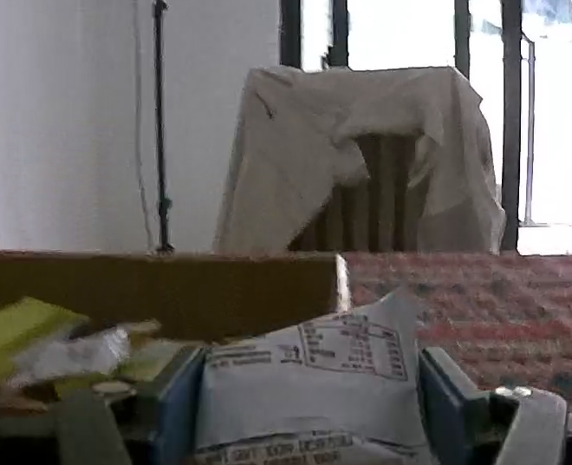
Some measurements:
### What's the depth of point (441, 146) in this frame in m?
1.18 meters

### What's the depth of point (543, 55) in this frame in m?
3.32 meters

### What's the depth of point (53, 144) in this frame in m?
1.70 meters

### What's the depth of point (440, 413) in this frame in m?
0.11 meters

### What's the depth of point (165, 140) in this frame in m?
1.99 meters

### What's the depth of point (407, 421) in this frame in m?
0.11 meters

